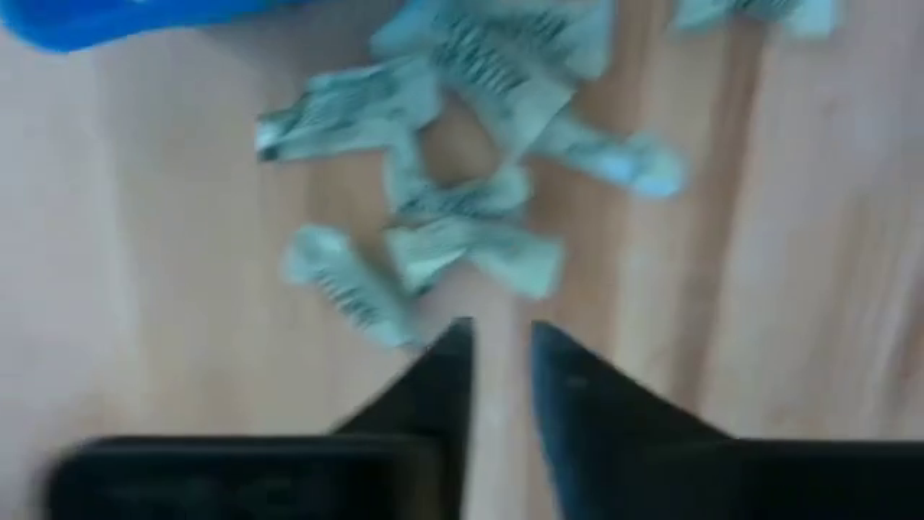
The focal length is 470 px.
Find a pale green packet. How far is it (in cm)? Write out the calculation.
Position in the image: (322, 262)
Edge pixels: (292, 241), (415, 324)
Size in the image = sqrt((415 - 292)**2 + (324 - 241)**2) = 148 px
True size ~ 5.3 cm
Distance = focal length * true size / size in the image = 470 * 5.3 / 148 = 16.8 cm
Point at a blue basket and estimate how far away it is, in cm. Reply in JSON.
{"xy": [65, 26], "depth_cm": 9.2}
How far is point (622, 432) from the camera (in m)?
0.063
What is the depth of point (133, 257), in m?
0.158
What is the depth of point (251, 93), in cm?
15.0
